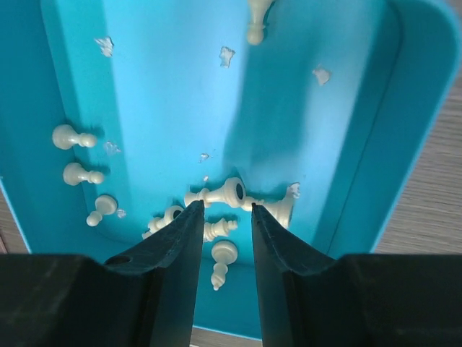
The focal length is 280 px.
**The blue tray at (x=345, y=137) doesn't move. Which way, right or left, does the off-white pawn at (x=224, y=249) need to travel in the image to reach it?**
right

**Moving the off-white pawn toward the blue tray at (x=345, y=137): up or down, as seen in the picture?**
up

**vertically in the picture, does the off-white chessman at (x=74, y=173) go down or up to reach the off-white pawn?**
down

